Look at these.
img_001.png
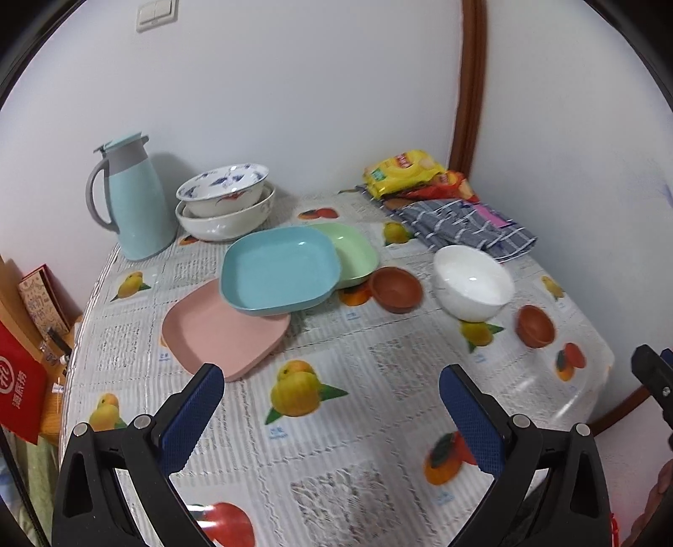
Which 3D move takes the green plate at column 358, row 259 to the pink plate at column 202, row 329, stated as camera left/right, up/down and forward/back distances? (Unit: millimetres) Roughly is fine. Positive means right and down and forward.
(-204, 98, -110)

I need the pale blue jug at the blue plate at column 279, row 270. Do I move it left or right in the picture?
right

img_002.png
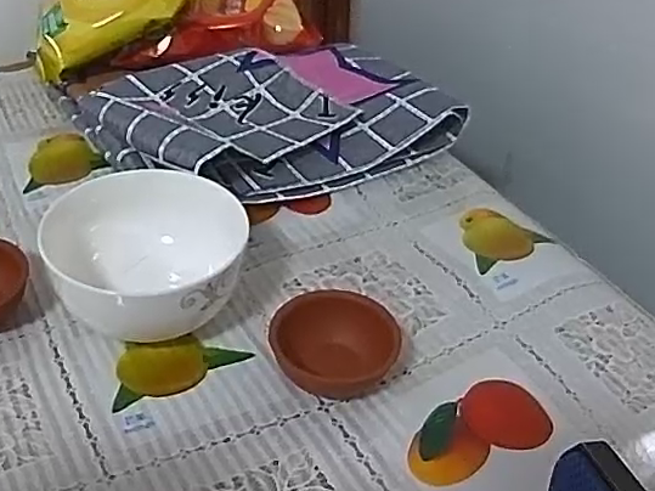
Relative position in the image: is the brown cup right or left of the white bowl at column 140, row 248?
right

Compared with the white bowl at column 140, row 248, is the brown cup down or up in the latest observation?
down

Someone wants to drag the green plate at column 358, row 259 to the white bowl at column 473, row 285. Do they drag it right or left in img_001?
right

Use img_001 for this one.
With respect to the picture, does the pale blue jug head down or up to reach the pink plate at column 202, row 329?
down

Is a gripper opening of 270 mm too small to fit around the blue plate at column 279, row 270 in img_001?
no

